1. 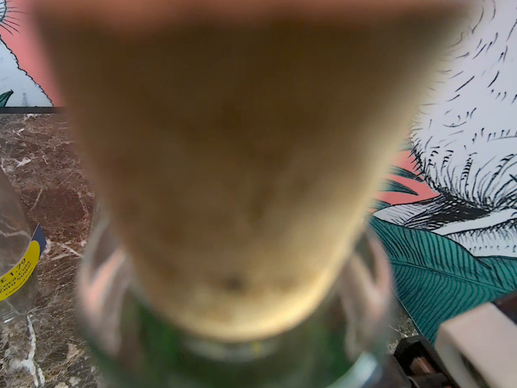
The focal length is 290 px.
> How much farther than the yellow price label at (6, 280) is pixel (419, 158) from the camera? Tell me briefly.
With the yellow price label at (6, 280) set to zero depth, pixel (419, 158) sits at 449 millimeters.
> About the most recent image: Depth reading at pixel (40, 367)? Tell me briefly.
Pixel (40, 367) appears at a camera distance of 272 millimeters.
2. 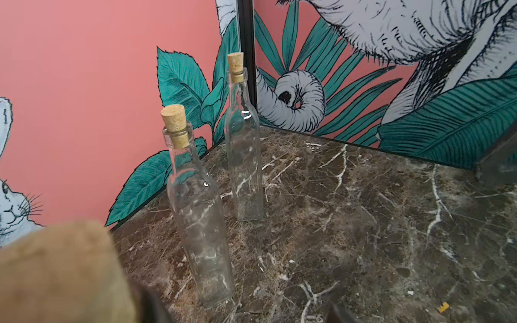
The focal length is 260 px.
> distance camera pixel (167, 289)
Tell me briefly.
Seen from the camera, pixel (167, 289) lies at a depth of 384 millimeters.
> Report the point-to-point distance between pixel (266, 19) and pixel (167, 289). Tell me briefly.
Measured point to point, pixel (266, 19) and pixel (167, 289) are 660 millimeters apart.
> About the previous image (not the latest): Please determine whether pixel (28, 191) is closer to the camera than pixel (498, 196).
yes
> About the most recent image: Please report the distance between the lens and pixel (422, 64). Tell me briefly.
Looking through the camera, pixel (422, 64) is about 609 millimeters away.
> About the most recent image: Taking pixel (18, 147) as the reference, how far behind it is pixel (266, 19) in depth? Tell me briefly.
From the camera, pixel (266, 19) is more distant than pixel (18, 147) by 379 millimeters.
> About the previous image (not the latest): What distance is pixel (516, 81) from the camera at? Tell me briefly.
Measured from the camera, pixel (516, 81) is 538 millimeters away.
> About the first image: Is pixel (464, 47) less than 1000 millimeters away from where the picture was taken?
yes
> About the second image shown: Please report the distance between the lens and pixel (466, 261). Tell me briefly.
Pixel (466, 261) has a depth from the camera of 424 millimeters.
